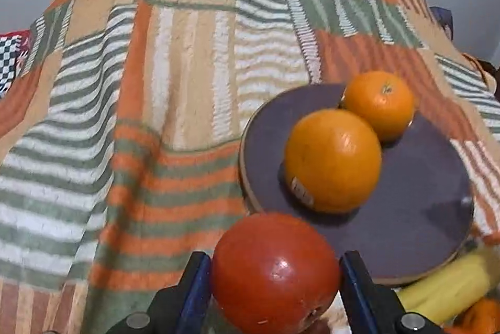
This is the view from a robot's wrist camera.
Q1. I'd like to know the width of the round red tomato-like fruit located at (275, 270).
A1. 43mm

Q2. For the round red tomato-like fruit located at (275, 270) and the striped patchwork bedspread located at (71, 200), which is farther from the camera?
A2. The striped patchwork bedspread

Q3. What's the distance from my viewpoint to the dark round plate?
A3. 228mm

